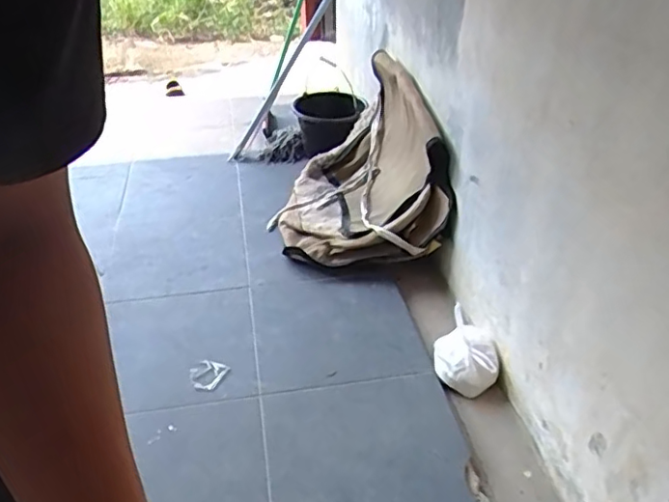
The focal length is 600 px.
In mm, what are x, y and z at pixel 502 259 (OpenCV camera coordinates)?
(342, 17, 1225)

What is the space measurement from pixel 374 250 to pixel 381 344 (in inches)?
10.27

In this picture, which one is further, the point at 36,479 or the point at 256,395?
the point at 256,395

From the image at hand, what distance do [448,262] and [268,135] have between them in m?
0.943

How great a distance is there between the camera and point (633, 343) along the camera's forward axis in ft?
2.906

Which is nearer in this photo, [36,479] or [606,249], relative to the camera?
[36,479]

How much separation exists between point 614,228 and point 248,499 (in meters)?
0.766

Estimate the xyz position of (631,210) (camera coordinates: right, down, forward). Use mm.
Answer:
(437, -59, 884)

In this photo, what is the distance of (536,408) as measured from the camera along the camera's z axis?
1.148m

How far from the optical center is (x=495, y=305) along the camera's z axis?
4.217 feet

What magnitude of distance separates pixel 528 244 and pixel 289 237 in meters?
0.738

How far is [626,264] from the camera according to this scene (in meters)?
0.910

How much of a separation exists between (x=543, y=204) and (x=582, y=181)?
0.122 meters

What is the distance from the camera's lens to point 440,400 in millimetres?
1246

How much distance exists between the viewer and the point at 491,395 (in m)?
1.249

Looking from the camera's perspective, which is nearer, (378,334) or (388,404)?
(388,404)

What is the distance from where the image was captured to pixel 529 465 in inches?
44.16

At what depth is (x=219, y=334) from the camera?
56.19 inches

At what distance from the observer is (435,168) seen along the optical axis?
58.68 inches

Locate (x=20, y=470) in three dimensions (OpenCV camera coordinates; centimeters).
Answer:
(-17.7, 12.4, 33.8)

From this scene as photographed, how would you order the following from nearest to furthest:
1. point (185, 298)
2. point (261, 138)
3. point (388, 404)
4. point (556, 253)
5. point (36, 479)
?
point (36, 479) → point (556, 253) → point (388, 404) → point (185, 298) → point (261, 138)

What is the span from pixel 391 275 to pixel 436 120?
41.5 cm

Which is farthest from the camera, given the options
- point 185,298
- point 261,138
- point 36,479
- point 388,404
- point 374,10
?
point 261,138
